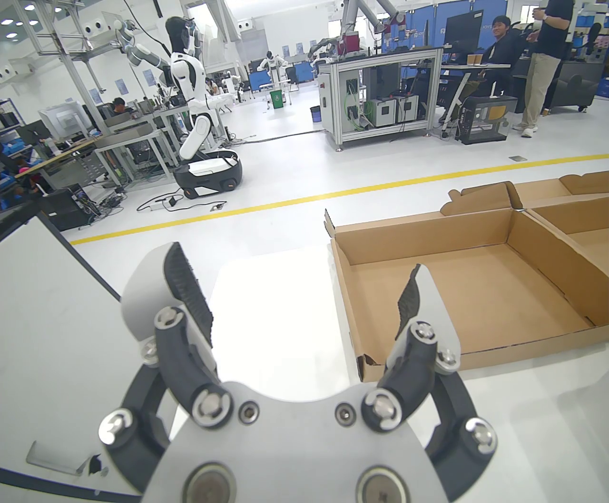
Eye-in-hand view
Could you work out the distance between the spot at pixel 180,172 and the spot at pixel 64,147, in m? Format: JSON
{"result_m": 1.88}
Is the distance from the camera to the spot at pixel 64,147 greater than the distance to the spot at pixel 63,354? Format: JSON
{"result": true}
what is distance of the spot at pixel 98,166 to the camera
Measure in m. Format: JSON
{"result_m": 3.28}
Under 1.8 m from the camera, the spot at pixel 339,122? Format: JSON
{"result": false}
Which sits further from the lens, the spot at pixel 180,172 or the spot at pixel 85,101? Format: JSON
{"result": "spot at pixel 85,101"}
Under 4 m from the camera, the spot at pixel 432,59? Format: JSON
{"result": true}
